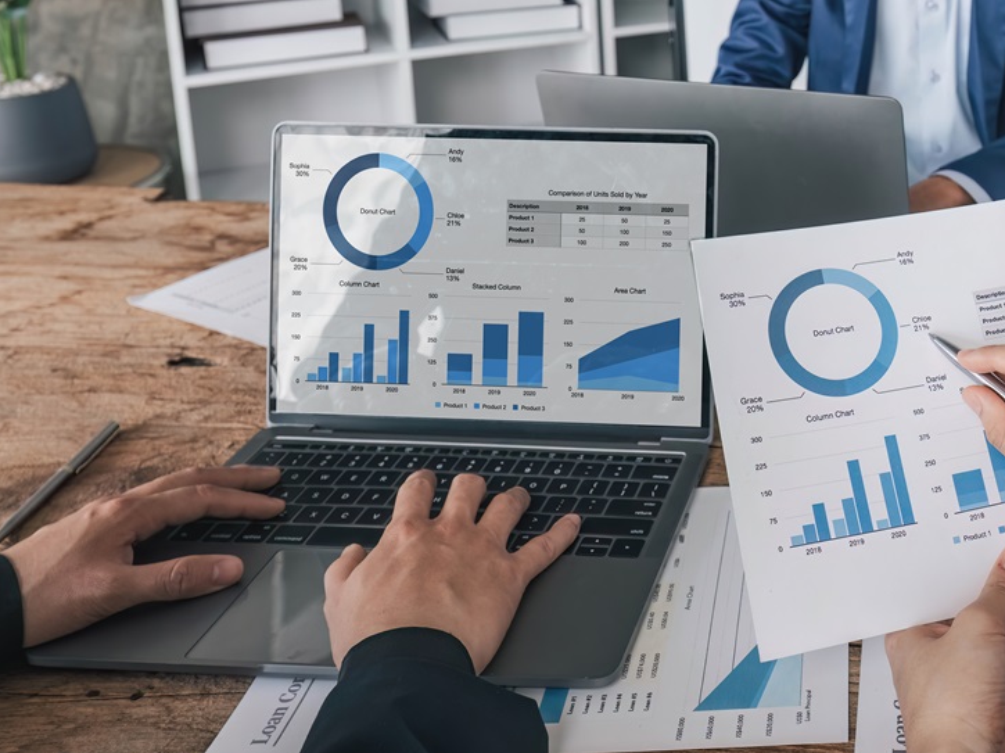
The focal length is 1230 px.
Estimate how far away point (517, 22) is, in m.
3.062
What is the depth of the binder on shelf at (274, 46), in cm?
289.5
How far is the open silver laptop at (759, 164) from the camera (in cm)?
119.4
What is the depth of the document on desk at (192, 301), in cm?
142.4
